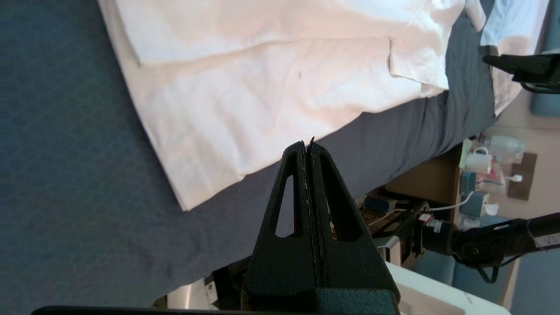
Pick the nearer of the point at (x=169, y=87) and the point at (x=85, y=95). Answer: The point at (x=85, y=95)
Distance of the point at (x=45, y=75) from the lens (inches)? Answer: 6.1 inches
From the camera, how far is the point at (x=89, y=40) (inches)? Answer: 6.5 inches
